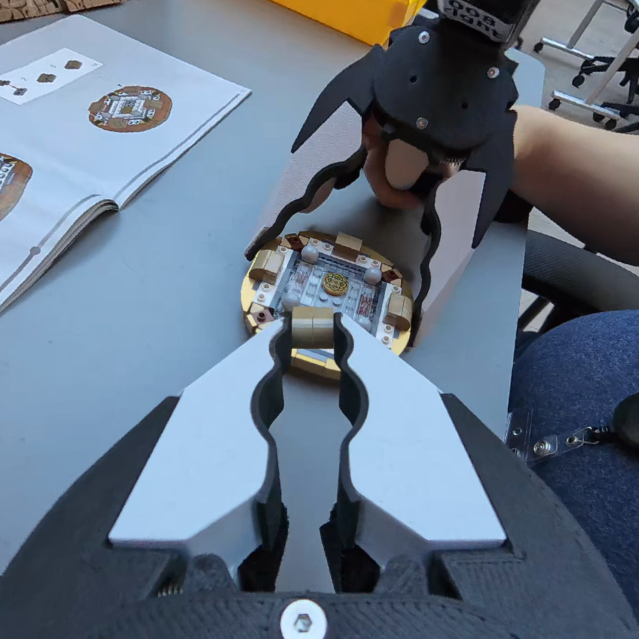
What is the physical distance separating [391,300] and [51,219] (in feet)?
0.64

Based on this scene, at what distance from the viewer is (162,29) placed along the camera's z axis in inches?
15.97

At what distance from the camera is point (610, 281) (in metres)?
0.44

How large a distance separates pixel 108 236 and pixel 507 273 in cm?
28.3

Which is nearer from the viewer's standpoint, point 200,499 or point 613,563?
point 200,499

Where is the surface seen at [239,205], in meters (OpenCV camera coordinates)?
(-0.057, -0.078, 0.282)

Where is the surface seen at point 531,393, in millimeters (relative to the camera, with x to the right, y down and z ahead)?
(135, 49, 244)

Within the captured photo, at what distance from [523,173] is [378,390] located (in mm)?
293

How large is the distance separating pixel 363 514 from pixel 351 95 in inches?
8.83

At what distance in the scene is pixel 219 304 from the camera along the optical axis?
22.8 centimetres

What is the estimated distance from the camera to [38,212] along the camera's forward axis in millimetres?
219

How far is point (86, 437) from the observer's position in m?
0.17

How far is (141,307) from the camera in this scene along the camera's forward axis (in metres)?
0.21

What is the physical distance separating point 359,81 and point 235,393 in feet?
0.67

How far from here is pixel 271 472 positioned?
0.239 ft

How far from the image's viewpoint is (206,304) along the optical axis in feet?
0.74

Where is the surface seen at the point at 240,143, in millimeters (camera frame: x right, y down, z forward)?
(-64, -139, 326)

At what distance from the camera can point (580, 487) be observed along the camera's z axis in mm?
188

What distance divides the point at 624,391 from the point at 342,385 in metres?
0.19
